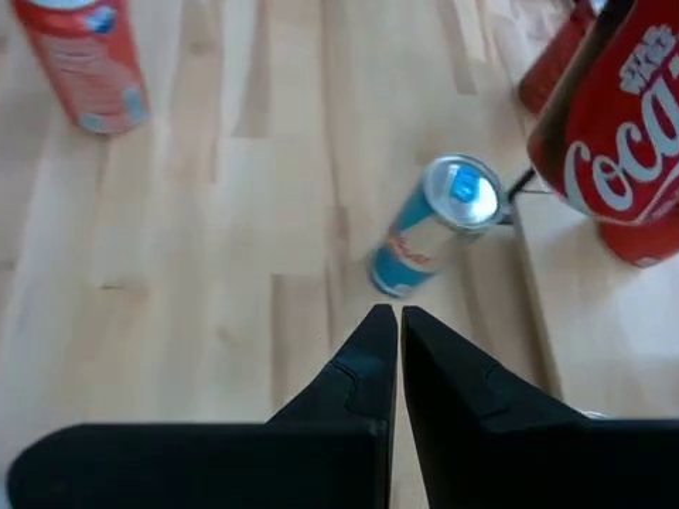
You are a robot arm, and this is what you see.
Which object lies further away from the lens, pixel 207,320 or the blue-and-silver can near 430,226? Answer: pixel 207,320
